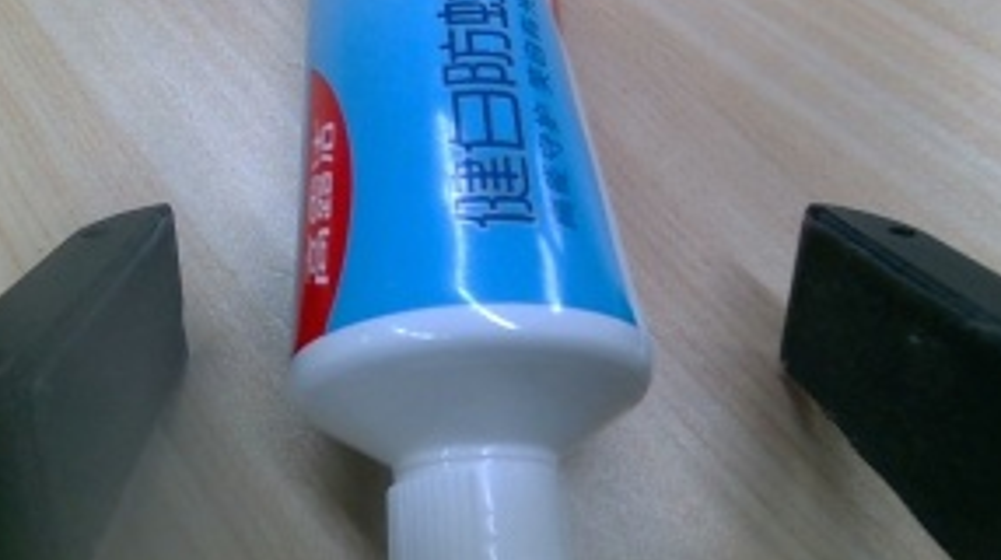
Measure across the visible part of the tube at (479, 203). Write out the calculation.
Real size ≈ 3.3 cm
Opposite edges: (306, 203), (607, 203)
Size in pixels = 607 - 306 = 301 px
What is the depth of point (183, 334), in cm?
10.6
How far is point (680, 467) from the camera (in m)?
0.100
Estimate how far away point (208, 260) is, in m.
0.112
